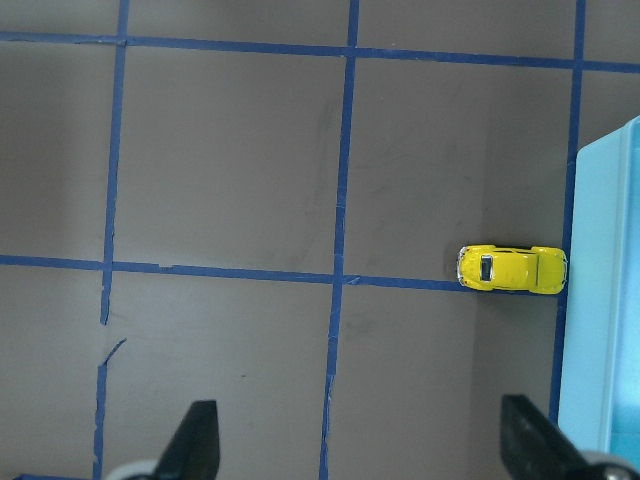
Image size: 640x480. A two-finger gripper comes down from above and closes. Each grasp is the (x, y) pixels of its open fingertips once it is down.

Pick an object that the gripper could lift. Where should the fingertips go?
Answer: [[509, 297], [512, 237]]

